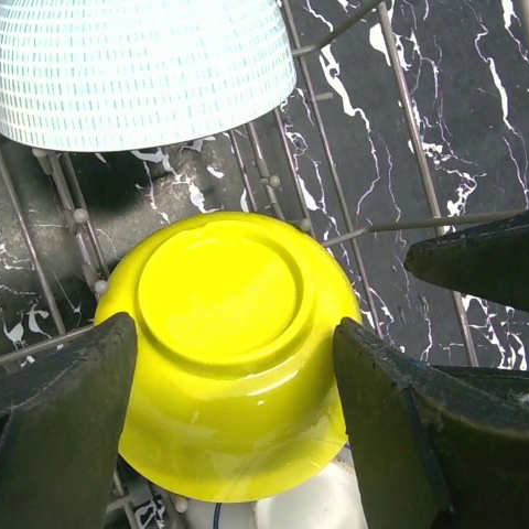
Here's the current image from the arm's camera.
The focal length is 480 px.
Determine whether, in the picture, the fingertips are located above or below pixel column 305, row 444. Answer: above
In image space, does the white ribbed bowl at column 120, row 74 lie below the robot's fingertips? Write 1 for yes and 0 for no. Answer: 0
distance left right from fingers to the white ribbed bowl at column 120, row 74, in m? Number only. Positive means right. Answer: -0.030
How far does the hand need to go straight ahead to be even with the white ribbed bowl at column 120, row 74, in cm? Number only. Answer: 4.2
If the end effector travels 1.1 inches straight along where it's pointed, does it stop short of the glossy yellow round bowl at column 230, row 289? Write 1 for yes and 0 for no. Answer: 0
